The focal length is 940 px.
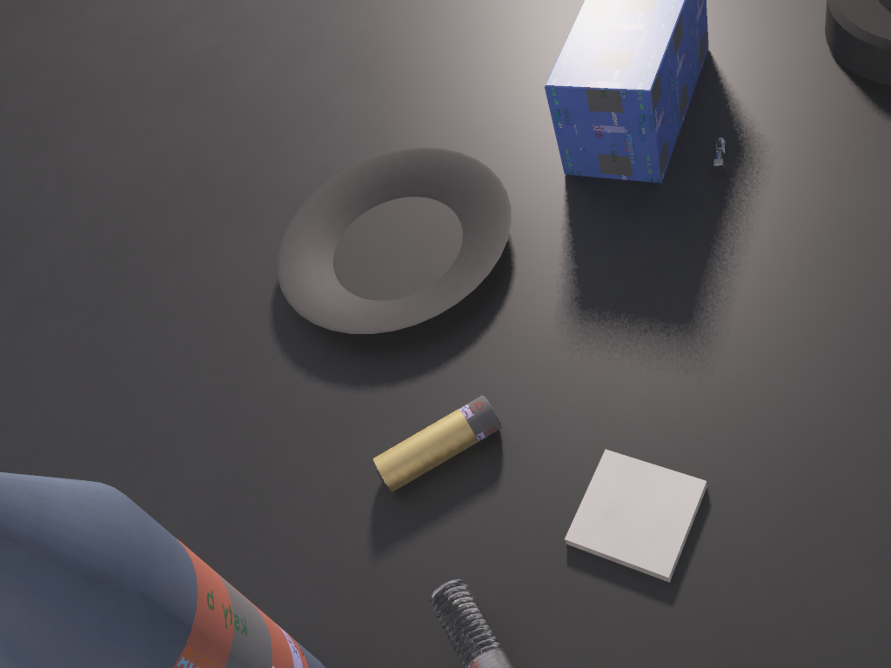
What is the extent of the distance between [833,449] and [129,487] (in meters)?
0.40

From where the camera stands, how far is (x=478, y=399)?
51.4 cm

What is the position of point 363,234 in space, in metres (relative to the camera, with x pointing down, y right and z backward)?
(-0.067, -0.056, -0.637)

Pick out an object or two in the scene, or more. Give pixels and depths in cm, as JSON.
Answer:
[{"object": "box", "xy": [626, 85], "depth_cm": 54.8}, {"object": "tile", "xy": [637, 514], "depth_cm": 46.6}]

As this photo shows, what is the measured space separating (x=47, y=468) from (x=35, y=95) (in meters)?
0.43

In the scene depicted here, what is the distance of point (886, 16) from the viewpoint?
58.4cm

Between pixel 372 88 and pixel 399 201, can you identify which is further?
pixel 372 88

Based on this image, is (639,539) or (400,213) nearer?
(639,539)

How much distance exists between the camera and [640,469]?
0.48 m

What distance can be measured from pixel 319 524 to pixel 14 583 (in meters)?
0.25

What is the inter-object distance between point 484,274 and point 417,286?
0.05 m

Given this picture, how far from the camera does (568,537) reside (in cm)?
46.9

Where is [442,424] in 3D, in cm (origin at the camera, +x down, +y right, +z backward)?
(4.9, -0.2, -51.0)

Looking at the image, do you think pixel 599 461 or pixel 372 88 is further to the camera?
pixel 372 88

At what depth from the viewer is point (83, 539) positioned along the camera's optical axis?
294 mm

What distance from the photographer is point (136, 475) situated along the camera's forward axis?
0.57 metres

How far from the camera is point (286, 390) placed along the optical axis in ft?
1.90

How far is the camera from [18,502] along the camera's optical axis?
282 millimetres
